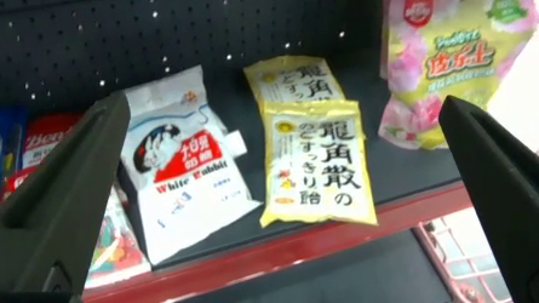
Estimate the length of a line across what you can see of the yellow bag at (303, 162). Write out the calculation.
Physical size ≈ 12.3 cm
Edges: (266, 163), (365, 162)
Size in the image = √((365 − 266)² + (163 − 162)²) = 99 px
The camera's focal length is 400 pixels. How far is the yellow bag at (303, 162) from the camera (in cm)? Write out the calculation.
Depth = focal length × physical size ÷ size in the image = 400 × 12.3 ÷ 99 = 49.7 cm
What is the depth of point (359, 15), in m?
0.637
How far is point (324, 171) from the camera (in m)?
0.483
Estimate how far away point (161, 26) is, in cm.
54.7
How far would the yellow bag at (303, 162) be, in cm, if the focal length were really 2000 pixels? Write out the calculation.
Depth = focal length × physical size ÷ size in the image = 2000 × 12.3 ÷ 99 = 248.5 cm
